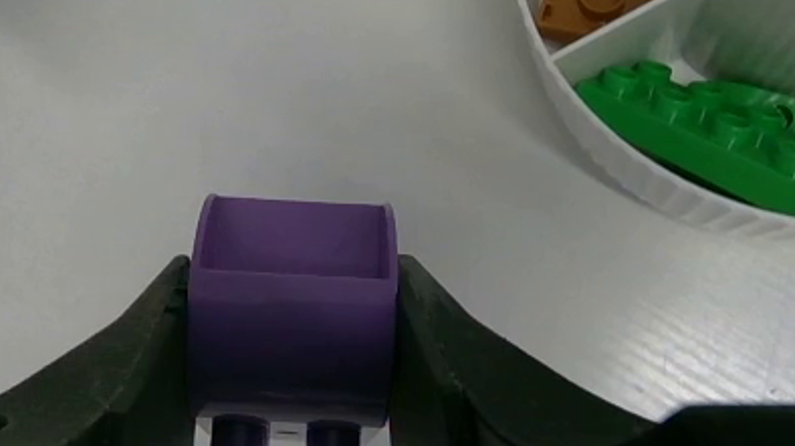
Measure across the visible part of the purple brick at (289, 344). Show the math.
True span ~ 3.7 cm
Edges: (286, 423), (297, 203)
Span in pixels = sqrt((297 - 286)**2 + (423 - 203)**2) = 220 px
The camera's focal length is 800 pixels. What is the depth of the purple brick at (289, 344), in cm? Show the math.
Distance = focal length * true span / span in pixels = 800 * 3.7 / 220 = 13.5 cm
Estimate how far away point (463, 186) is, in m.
0.28
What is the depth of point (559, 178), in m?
0.27
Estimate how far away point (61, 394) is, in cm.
8.3
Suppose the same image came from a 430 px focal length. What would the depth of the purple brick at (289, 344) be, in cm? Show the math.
Distance = focal length * true span / span in pixels = 430 * 3.7 / 220 = 7.2 cm
